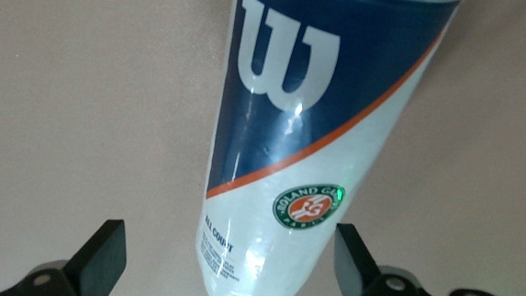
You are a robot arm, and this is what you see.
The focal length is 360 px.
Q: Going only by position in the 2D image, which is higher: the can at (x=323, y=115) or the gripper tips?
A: the can at (x=323, y=115)
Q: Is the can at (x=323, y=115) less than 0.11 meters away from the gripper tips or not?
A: yes
